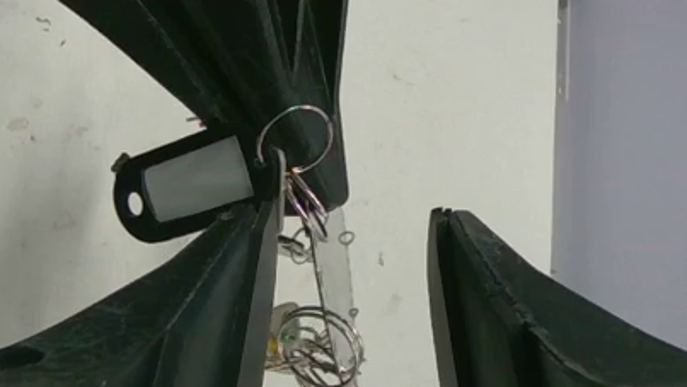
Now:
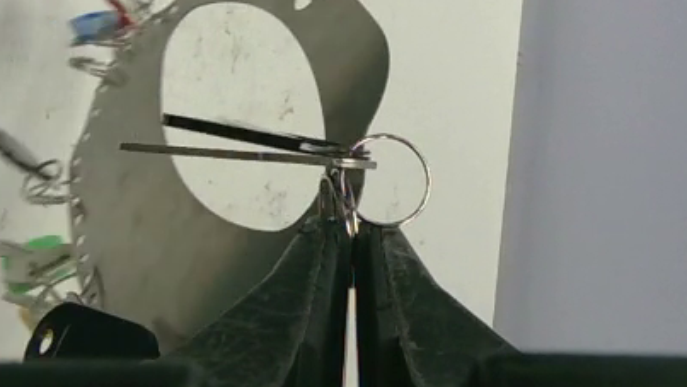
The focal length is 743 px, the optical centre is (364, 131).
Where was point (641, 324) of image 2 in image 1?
out of view
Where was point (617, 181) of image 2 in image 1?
out of view
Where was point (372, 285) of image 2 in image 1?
on the gripper
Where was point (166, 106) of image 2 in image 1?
hidden
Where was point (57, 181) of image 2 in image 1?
out of view
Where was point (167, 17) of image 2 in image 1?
hidden
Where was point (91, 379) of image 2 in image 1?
on the gripper
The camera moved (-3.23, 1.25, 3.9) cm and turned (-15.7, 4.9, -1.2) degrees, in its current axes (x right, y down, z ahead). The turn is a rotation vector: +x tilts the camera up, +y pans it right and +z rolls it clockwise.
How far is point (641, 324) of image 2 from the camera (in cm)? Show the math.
In image 1: out of view, so can't triangulate
Depth by eye ≈ 73.4 cm
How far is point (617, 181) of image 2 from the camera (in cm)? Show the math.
In image 1: out of view, so can't triangulate
Depth by eye ≈ 76.3 cm
